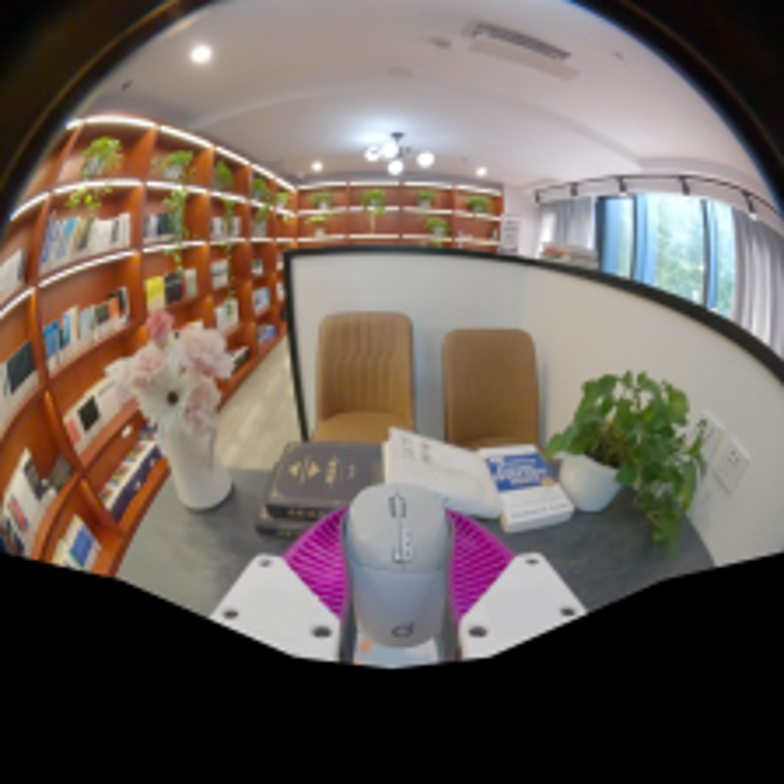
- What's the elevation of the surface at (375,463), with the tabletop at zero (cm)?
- 6.4 centimetres.
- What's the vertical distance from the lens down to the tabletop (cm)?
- 42.8 centimetres.
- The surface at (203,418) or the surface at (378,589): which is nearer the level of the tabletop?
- The surface at (203,418).
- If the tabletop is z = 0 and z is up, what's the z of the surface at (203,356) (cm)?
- 30.4 centimetres.
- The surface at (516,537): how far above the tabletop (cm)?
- 0.0 centimetres.
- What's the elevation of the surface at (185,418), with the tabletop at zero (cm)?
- 22.2 centimetres.
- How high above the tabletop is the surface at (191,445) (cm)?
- 13.8 centimetres.
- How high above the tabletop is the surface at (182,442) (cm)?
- 15.0 centimetres.
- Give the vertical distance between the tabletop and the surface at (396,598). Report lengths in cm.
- 29.6 centimetres.
